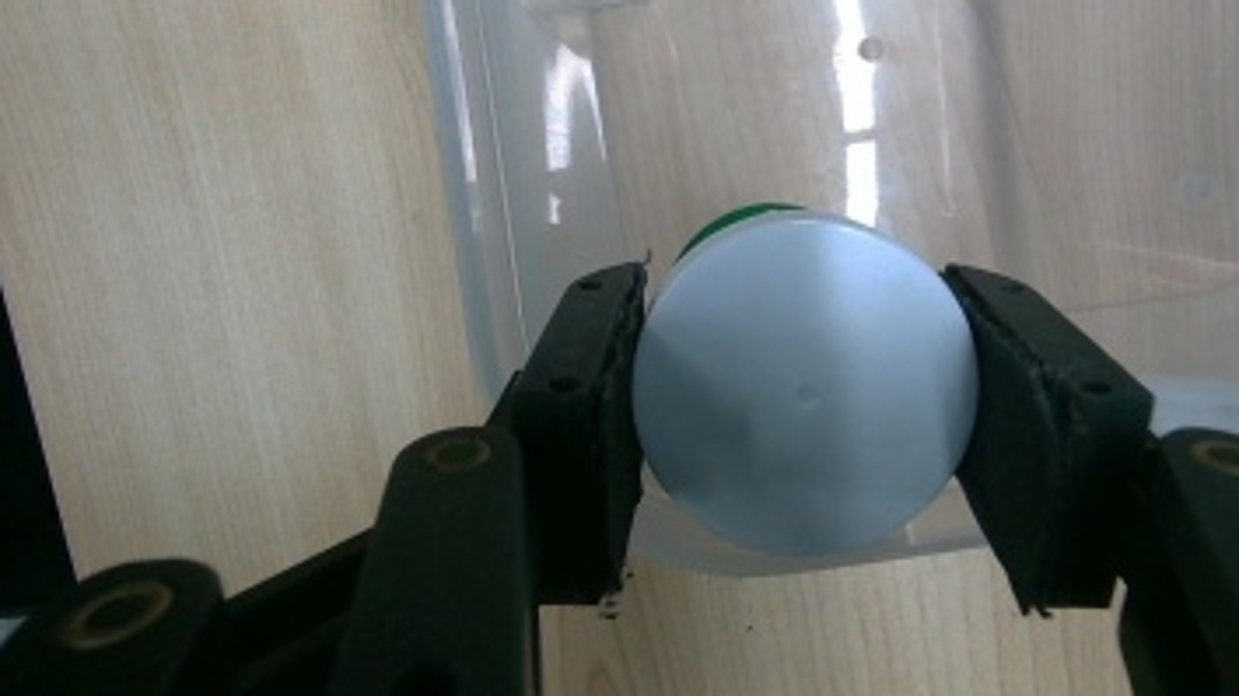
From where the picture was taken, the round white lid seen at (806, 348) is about 9 cm away.
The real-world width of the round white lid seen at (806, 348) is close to 4 cm.
